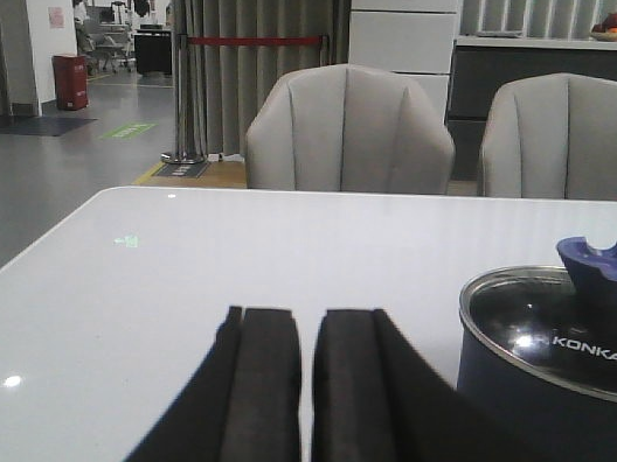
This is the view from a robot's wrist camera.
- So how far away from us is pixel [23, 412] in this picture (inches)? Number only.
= 16.1
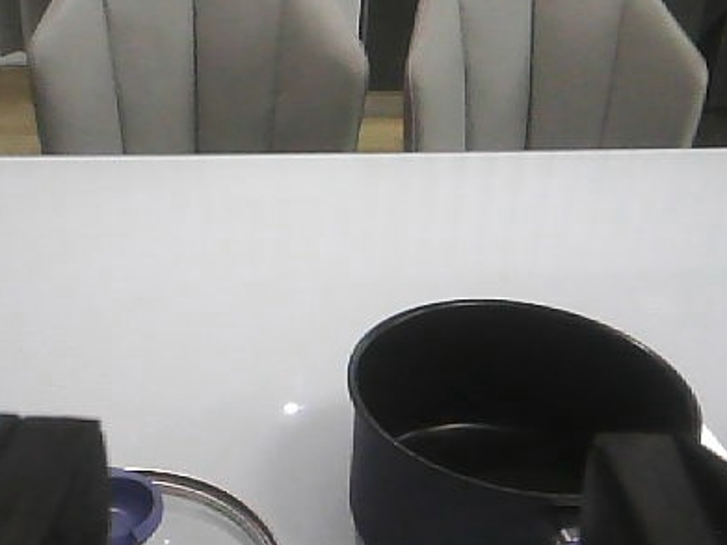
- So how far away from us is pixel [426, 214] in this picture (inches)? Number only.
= 33.3
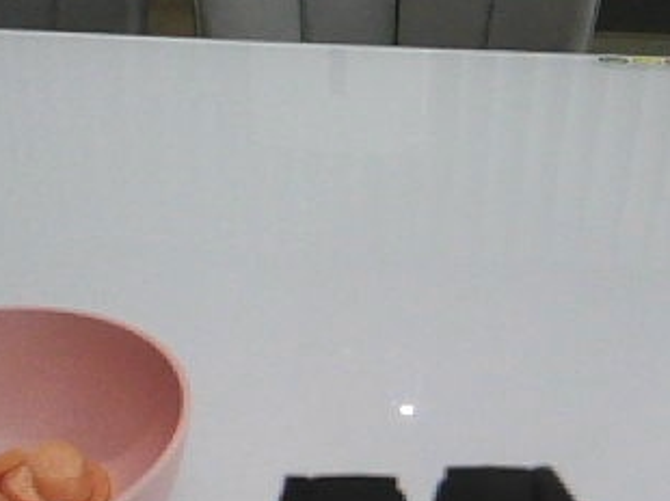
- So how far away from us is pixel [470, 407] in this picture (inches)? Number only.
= 17.3
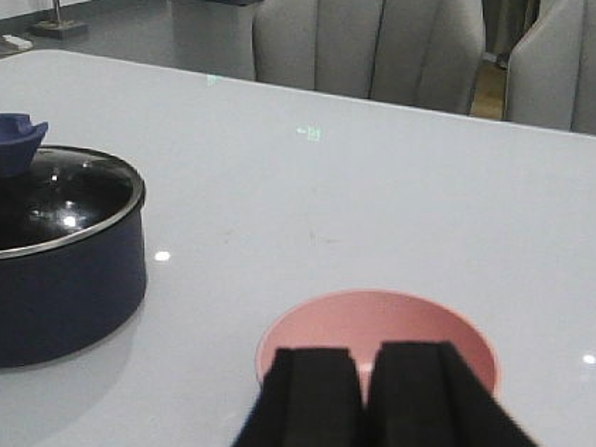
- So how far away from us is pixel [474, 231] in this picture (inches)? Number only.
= 25.1
